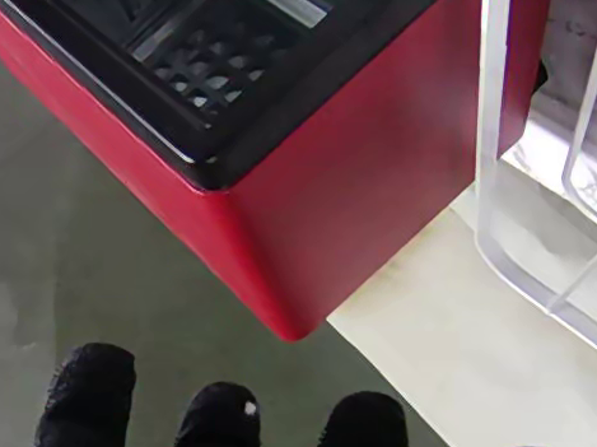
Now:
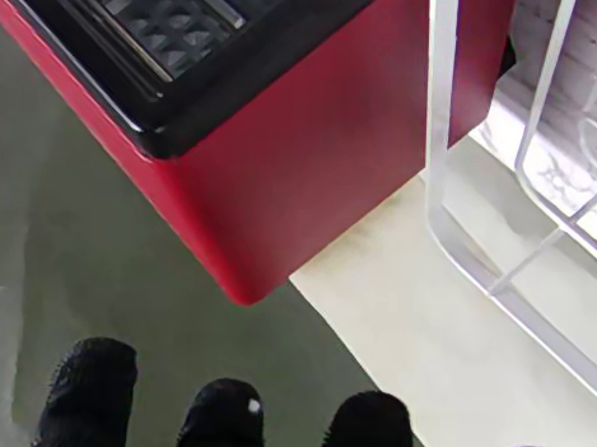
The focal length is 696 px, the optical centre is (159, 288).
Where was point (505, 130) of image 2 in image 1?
[541, 149]
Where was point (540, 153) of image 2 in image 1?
[582, 167]
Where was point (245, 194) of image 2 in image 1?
[294, 224]
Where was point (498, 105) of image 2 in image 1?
[533, 123]
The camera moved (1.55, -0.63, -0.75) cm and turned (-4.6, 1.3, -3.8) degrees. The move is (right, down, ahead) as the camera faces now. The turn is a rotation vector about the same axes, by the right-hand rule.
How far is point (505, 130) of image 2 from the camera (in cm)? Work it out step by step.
In image 1: (541, 149)
Lens distortion: small
Corrected for the turn = (541, 149) rotated by (4.6, -1.3, 3.8) degrees = (538, 117)
Shift in x = 538 − 505 = 33 px
Pixels from centre = 538 − 159 = 379 px
Depth = (focal length × move right − pixels from centre × move ahead) ÷ shift = (696 × 1.55 − 379 × (-0.75)) ÷ 33 = (1078.8 − (-284.25)) ÷ 33 = 1363.05 ÷ 33 = 41.3 cm
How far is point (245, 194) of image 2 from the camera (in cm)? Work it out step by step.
In image 1: (294, 224)
Lens distortion: small
Corrected for the turn = (294, 224) rotated by (4.6, -1.3, 3.8) degrees = (285, 176)
Shift in x = 285 − 245 = 40 px
Pixels from centre = 285 − 159 = 126 px
Depth = (focal length × move right − pixels from centre × move ahead) ÷ shift = (696 × 1.55 − 126 × (-0.75)) ÷ 40 = (1078.8 − (-94.5)) ÷ 40 = 1173.3 ÷ 40 = 29.3 cm
